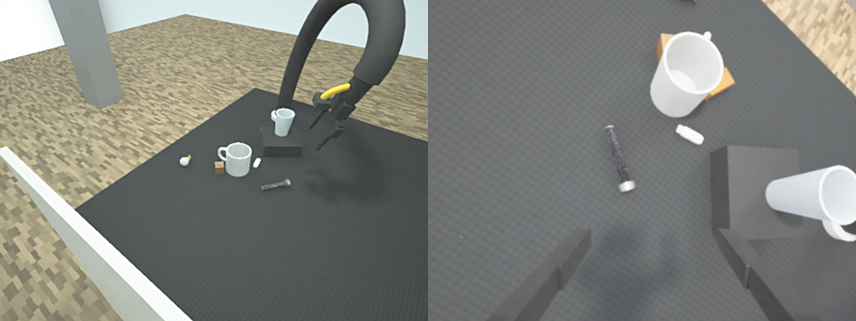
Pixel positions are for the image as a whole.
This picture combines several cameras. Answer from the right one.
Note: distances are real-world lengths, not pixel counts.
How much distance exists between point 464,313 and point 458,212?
12.7 centimetres

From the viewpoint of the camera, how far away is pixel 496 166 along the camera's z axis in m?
0.29

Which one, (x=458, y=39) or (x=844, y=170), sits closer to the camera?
(x=844, y=170)

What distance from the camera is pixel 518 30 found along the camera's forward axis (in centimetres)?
33.0

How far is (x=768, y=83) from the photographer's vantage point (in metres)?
0.39

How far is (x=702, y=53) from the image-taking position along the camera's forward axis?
0.992 ft

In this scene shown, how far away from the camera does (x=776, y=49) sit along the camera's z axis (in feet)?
1.34

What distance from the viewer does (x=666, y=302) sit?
0.29 m

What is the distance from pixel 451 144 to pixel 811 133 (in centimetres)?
60.8

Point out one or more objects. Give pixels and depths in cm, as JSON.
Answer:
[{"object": "cup", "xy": [808, 195], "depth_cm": 21.7}, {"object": "block", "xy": [722, 84], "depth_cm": 34.9}, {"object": "mug", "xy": [688, 71], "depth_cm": 34.9}, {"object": "box", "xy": [748, 189], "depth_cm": 28.7}, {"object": "plug", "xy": [690, 135], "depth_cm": 33.6}, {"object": "bolt", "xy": [619, 159], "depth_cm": 30.2}]

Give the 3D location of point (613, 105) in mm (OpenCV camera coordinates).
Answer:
(-44, -84, 333)

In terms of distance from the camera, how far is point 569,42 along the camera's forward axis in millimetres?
340

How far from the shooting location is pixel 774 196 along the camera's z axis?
0.27 meters

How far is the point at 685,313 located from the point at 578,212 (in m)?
0.23

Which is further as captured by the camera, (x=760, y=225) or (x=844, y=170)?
(x=760, y=225)

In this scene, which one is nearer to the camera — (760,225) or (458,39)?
(760,225)

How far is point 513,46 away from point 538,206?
0.24 metres

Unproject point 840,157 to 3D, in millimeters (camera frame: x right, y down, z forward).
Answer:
(420, -5, 393)
